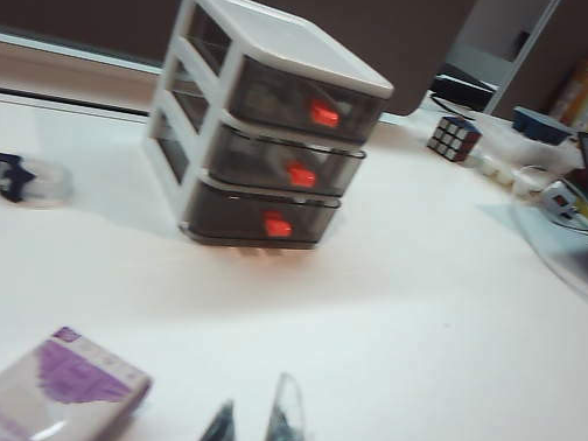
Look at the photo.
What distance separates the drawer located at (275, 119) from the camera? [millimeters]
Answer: 393 millimeters.
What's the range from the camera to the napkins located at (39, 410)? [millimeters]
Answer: 224 millimeters.
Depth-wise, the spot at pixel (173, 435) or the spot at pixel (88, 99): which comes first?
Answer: The spot at pixel (173, 435).
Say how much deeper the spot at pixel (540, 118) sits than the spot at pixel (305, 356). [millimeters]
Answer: 572 millimeters.
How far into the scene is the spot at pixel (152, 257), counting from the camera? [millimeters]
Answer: 387 millimeters.
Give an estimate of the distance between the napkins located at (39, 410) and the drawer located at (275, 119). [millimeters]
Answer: 246 millimeters.
